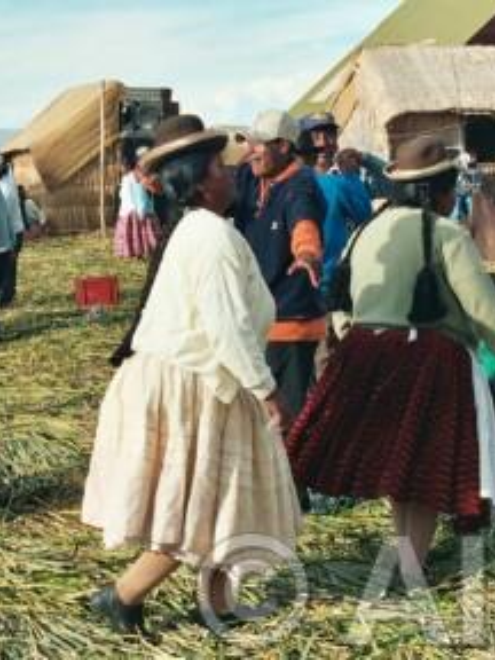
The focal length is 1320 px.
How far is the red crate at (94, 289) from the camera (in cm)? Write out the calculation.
Edge pixels: (74, 291), (119, 291)
Real span ≈ 39.3 cm
Apparent span = 119 - 74 = 45 px
Depth = focal length × real span / apparent span = 1320 × 39.3 / 45 = 1152.8 cm
